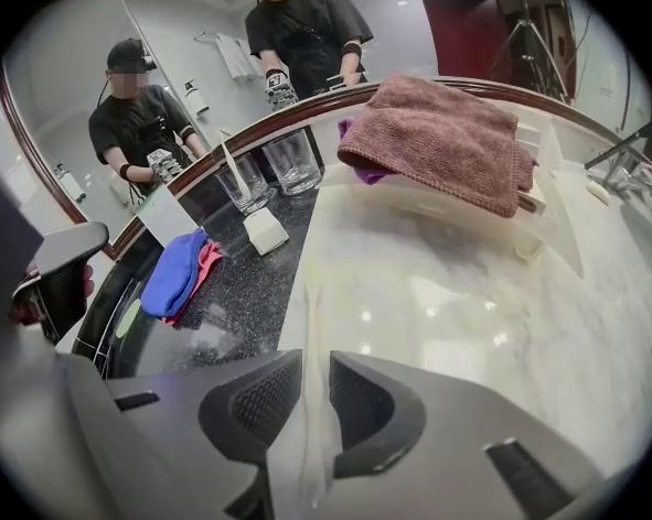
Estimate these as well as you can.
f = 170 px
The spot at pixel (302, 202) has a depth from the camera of 0.256m.
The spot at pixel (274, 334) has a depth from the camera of 0.129m.
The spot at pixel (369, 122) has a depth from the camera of 0.116m.
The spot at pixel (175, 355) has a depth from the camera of 0.139m.
